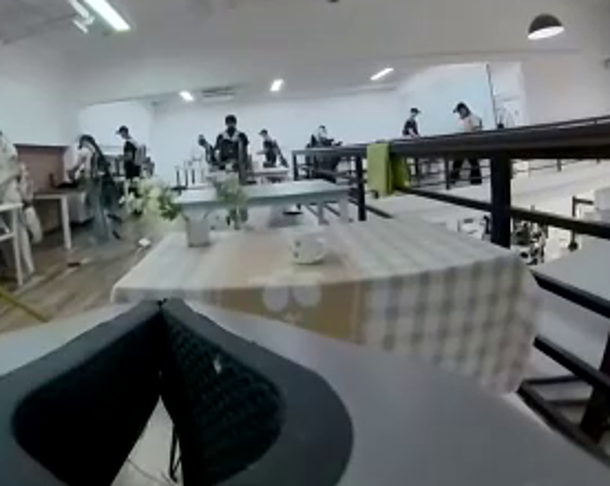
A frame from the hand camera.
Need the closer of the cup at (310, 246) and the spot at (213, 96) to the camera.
The cup at (310, 246)
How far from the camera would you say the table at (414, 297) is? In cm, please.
82.2 centimeters
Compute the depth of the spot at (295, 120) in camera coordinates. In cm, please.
516.1 centimeters
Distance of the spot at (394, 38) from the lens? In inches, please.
174.8 inches
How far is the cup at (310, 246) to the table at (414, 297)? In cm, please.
26.4 centimeters
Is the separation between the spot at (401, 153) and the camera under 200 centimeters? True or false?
True
